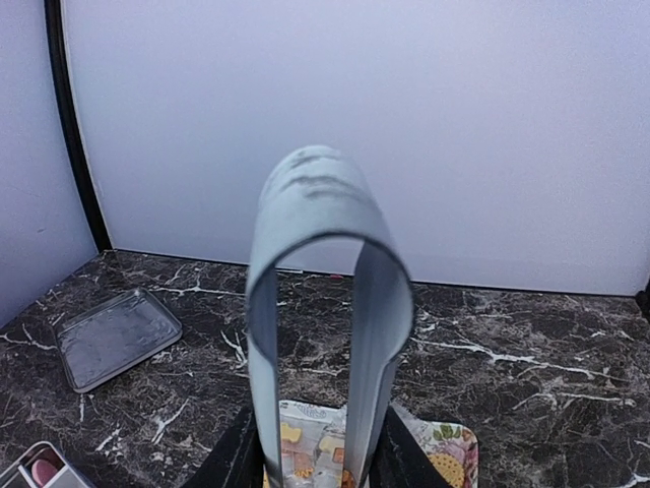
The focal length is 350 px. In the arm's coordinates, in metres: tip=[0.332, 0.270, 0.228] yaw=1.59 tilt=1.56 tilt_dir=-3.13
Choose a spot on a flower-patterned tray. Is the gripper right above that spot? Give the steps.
Flower-patterned tray: pixel (312, 429)
Going straight down, the gripper lands: below the image
Offset right in the image: about -0.018 m
Offset up in the image: about 0.134 m
Image right, in the arm's axes = (cos(yaw), sin(yaw)) = (cos(1.59), sin(1.59)) = (-0.019, 1.000)
Image up, in the arm's axes = (-sin(yaw), cos(yaw)) = (-1.000, -0.019)
Move = offset right * image right + offset up * image up = -0.018 * (-0.019, 1.000) + 0.134 * (-1.000, -0.019) = (-0.134, -0.021) m
New position = tip + move = (0.332, 0.270) + (-0.134, -0.021) = (0.198, 0.249) m
Distance to move = sqrt((-0.134)^2 + (-0.021)^2) = 0.136 m
Lined up (within 0.02 m)? 0.136 >= 0.02, so no
